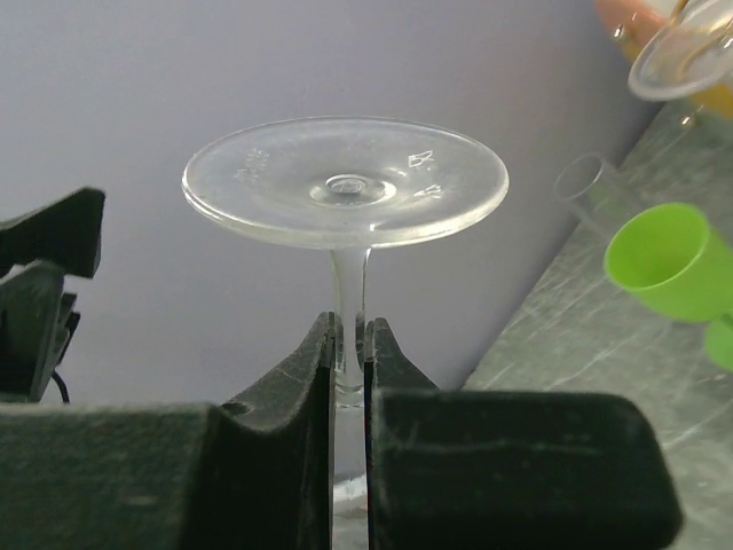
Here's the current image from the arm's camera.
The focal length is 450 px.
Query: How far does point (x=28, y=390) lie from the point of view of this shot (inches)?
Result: approx. 9.7 in
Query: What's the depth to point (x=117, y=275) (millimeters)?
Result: approx. 603 mm
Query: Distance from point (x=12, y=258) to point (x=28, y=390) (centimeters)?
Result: approx. 11.3 cm
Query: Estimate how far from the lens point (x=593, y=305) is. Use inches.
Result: approx. 23.7 in
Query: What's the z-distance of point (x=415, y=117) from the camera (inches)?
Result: approx. 25.6 in
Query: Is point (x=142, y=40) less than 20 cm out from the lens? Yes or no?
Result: no
